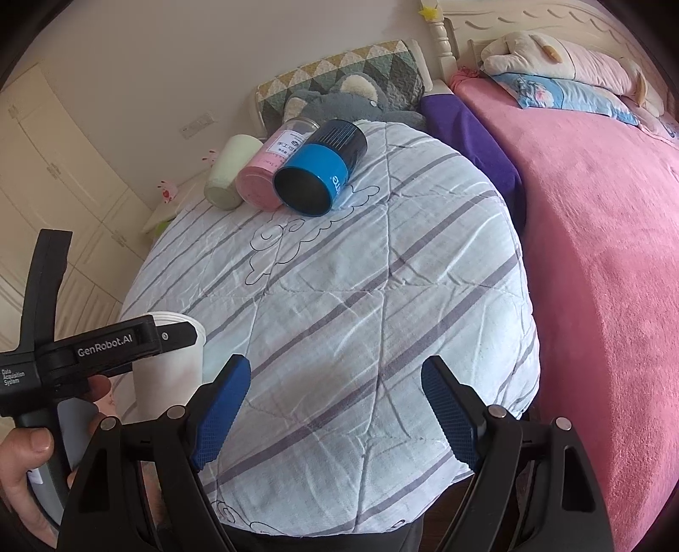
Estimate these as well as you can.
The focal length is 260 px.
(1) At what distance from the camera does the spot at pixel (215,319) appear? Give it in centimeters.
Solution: 23.4 cm
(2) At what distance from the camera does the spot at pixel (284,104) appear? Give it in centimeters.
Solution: 84.2 cm
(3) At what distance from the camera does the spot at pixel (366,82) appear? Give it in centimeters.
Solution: 68.4 cm
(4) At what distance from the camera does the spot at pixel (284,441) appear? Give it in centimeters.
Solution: 14.5 cm
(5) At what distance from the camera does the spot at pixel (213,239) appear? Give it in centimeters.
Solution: 32.1 cm
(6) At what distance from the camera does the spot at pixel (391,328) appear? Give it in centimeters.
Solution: 16.2 cm
